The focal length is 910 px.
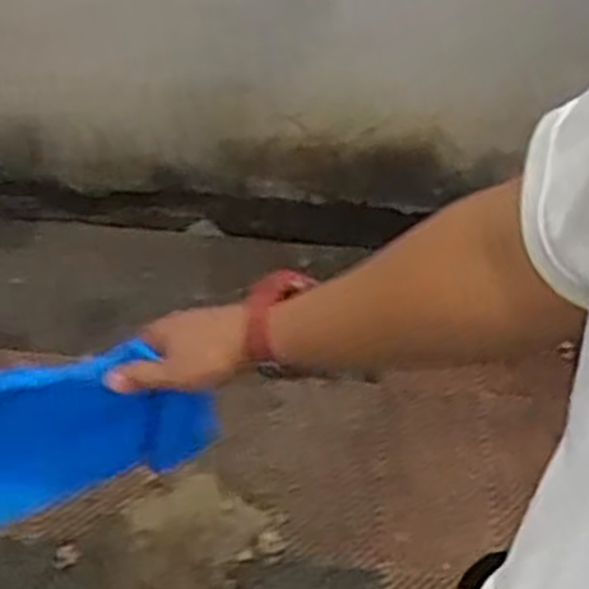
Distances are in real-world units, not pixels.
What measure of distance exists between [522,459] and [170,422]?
111.4 centimetres

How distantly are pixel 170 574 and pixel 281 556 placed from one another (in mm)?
189

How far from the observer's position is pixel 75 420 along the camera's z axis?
752 millimetres

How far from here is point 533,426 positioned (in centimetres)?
180.2

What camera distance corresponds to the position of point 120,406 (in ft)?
2.464

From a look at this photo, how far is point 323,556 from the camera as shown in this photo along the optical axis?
1.583 meters

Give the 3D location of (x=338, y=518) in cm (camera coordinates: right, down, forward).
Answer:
(7.8, 39.8, 163.8)

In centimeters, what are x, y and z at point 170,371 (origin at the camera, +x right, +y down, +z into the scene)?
(-9.6, 5.9, 70.6)

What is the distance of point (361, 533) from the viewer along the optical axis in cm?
161.8

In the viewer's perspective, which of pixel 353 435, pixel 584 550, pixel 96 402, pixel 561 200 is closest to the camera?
pixel 584 550

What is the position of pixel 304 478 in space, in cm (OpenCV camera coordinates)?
(1.7, 33.6, 167.8)

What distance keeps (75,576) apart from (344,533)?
1.515ft

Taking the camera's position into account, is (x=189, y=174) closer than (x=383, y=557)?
No

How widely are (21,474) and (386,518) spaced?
0.997 meters

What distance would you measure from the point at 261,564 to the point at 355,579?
0.160 metres

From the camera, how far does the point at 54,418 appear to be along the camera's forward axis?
0.747 metres

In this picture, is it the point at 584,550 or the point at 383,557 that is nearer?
the point at 584,550

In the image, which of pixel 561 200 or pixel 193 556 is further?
pixel 193 556

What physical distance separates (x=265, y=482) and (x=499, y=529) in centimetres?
42.2

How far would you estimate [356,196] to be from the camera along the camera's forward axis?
7.029 feet

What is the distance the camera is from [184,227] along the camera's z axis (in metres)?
2.240

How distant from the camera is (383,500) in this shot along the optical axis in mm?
1672

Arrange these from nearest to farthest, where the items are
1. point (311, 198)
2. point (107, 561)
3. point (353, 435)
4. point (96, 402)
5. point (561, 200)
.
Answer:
point (561, 200) → point (96, 402) → point (107, 561) → point (353, 435) → point (311, 198)
